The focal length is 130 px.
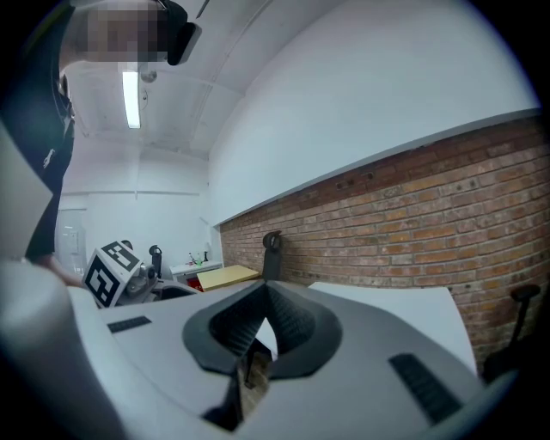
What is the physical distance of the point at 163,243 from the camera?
5.011 feet

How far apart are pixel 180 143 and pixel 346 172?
251.9 centimetres

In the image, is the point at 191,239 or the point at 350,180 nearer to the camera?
the point at 350,180

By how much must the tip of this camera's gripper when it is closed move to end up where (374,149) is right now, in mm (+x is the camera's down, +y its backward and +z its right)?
(-341, -322, 422)

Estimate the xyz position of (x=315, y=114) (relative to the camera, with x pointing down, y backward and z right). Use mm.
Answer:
(-592, -614, 235)

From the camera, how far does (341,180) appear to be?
2.155ft

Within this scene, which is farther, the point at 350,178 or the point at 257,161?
the point at 257,161

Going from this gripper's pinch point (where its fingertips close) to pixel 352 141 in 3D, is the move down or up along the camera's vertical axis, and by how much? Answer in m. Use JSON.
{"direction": "up", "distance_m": 0.402}

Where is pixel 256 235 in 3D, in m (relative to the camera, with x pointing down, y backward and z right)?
(0.175, -1.254, -0.178)

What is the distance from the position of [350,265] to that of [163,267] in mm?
2199

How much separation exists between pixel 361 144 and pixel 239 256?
1557 millimetres

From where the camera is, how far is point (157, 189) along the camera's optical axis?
1.571 m

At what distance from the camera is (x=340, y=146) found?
0.536 meters

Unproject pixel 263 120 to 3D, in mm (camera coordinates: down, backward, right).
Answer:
(-836, -966, -98)

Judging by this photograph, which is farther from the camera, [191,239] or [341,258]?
[191,239]

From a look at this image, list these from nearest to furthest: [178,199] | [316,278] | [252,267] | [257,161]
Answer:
[316,278] < [257,161] < [252,267] < [178,199]

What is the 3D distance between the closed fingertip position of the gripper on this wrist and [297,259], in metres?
0.830

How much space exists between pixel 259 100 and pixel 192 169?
63.81 inches

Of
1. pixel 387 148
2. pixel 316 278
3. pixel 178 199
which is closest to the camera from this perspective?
pixel 387 148

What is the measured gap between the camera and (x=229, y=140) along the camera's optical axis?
57.80 inches

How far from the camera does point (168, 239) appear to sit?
5.186 ft

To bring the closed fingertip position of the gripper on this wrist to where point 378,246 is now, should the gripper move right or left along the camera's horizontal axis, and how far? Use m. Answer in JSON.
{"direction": "right", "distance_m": 0.499}

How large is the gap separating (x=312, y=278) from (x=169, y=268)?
1.915 meters

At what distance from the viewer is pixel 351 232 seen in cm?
62.2

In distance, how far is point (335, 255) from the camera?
0.681 meters

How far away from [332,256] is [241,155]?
122.6 cm

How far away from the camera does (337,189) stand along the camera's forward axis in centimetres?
67.8
